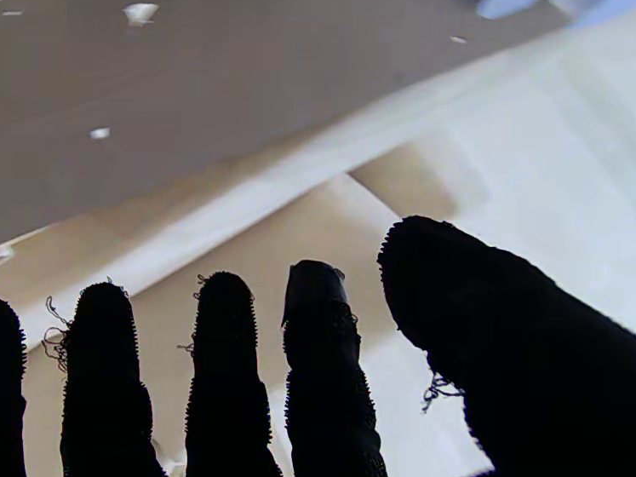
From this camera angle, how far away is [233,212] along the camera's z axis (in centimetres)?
60.6

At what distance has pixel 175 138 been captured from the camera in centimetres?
41.9

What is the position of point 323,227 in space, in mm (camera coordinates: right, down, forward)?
(4, -14, 615)

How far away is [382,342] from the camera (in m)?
0.587

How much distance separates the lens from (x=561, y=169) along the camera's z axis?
0.677m

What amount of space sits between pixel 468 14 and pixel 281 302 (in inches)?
14.40

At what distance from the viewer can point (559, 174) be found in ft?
2.215

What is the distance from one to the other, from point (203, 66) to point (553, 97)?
21.62 inches

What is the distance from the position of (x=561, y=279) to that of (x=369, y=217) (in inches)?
9.39

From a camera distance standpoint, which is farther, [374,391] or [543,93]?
[543,93]

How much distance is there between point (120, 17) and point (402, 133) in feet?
1.519

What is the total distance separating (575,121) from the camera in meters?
0.703

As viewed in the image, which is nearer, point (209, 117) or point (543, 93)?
point (209, 117)

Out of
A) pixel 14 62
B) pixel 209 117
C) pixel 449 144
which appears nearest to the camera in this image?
pixel 14 62

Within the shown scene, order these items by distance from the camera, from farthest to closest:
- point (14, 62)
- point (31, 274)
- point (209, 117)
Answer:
point (31, 274)
point (209, 117)
point (14, 62)

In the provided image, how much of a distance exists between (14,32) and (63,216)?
28.6 cm

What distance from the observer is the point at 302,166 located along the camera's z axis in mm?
627

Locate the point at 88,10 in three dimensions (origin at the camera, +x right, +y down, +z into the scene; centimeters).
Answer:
(-11.8, -11.9, 22.3)

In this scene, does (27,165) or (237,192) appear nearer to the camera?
(27,165)

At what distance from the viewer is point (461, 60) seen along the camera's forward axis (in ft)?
2.042

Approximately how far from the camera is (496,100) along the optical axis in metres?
0.691

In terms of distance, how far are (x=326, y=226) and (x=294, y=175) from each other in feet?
0.264

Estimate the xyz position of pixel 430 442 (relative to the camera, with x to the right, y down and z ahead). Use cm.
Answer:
(12.3, 23.2, 56.6)
